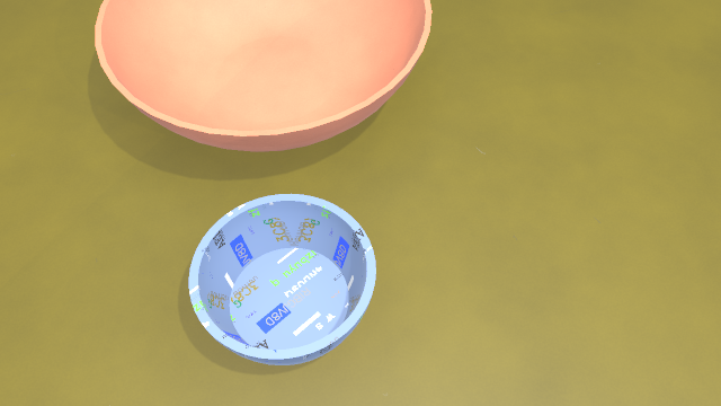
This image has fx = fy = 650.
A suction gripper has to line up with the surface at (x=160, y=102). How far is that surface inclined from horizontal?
Approx. 49°
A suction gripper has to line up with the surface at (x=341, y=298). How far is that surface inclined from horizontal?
Approx. 0°
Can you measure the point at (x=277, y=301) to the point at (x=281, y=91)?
Approx. 12.5 cm
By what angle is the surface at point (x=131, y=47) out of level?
Approx. 60°
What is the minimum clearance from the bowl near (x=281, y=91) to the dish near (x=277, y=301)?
Approx. 2.2 cm
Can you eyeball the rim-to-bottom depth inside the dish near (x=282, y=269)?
Approx. 2.7 cm
